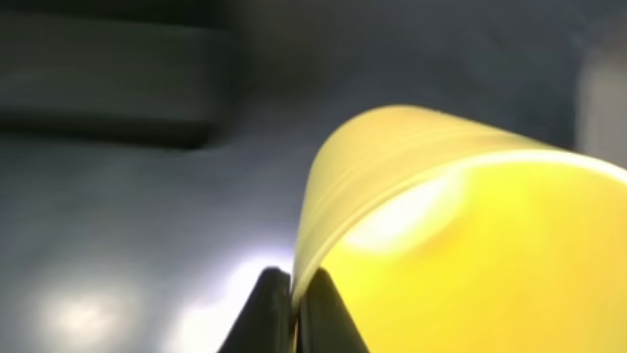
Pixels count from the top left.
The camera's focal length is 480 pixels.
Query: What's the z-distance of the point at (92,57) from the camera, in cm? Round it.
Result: The camera is 28 cm from the point at (92,57).
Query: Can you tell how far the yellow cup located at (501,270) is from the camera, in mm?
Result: Its depth is about 146 mm.
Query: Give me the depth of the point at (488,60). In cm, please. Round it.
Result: About 34 cm from the camera.
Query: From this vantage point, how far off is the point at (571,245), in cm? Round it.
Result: I'd say 13 cm.
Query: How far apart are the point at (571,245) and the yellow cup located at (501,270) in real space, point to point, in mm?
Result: About 22 mm, straight-line.
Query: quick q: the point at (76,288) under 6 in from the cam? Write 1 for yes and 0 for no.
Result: 0
